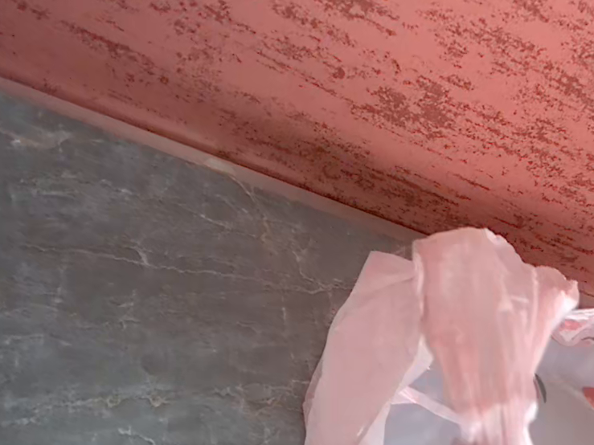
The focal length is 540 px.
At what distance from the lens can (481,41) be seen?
36.2cm

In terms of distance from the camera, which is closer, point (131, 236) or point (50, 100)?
point (131, 236)

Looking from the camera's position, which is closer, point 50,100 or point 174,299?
point 174,299

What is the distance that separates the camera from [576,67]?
1.164ft

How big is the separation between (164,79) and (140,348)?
0.640ft

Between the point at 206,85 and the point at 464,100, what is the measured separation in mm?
201

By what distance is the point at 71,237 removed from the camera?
1.340 ft

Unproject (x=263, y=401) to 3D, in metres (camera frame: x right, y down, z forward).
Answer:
(-0.018, 0.110, 0.377)

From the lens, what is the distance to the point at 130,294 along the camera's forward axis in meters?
0.396

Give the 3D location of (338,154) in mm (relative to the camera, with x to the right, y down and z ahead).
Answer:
(39, -55, 474)

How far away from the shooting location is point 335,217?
482 mm

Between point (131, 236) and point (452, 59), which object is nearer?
point (452, 59)

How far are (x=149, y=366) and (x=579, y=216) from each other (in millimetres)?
369

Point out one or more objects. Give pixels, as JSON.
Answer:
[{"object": "bag handle", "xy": [473, 365]}]

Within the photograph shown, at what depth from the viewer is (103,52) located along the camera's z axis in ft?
1.489

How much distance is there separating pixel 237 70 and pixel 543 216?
0.958 ft

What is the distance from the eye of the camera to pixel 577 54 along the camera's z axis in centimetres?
34.8

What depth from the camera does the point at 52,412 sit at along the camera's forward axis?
0.347 meters
